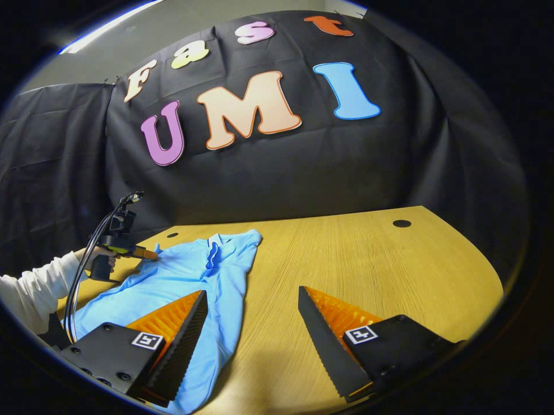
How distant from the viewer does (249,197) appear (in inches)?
27.48

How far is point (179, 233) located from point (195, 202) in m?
0.17

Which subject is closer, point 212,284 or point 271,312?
point 271,312

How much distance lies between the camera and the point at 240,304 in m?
0.26

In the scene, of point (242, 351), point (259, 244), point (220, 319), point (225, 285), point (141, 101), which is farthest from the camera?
point (141, 101)

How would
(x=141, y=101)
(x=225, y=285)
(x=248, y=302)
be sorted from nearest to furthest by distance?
(x=248, y=302), (x=225, y=285), (x=141, y=101)

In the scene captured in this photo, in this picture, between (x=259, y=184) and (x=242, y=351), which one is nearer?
(x=242, y=351)

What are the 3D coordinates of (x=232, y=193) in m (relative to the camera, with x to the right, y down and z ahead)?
(-0.173, -0.063, 0.705)

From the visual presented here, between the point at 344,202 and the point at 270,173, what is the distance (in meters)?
0.29

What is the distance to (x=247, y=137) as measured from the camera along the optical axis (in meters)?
0.62

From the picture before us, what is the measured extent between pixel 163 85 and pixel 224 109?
456 millimetres

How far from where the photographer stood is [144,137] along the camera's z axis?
0.69 m

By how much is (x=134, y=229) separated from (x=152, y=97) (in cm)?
87.0

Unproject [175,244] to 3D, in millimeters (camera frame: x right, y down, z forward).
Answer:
(-355, 149, 569)

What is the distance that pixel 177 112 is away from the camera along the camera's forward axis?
0.63m

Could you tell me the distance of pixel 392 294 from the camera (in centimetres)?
21.7

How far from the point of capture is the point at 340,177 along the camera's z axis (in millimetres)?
597

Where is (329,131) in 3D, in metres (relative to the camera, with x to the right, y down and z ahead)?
(0.183, -0.284, 0.553)

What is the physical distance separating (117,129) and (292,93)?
3.305 feet

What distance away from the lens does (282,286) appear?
30.3 cm

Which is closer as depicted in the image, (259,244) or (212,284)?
(212,284)

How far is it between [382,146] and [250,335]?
2.201ft

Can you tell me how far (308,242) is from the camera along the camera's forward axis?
0.46 m
